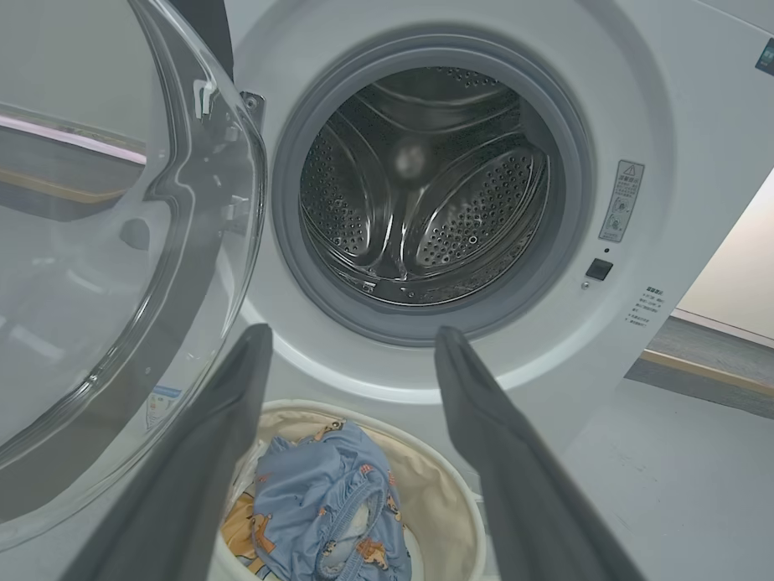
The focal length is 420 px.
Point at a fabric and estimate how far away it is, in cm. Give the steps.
Location: (322, 479)
Edge pixels: (253, 533), (398, 505)
Size in the image = √((398 - 253)² + (533 - 505)²) = 148 px
Physical size ≈ 16.3 cm
Depth = focal length · physical size / size in the image = 420 · 16.3 / 148 = 46.3 cm
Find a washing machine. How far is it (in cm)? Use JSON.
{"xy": [472, 166], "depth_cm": 77.6}
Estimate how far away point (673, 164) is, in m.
0.396
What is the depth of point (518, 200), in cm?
80.6
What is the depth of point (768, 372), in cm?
134.4
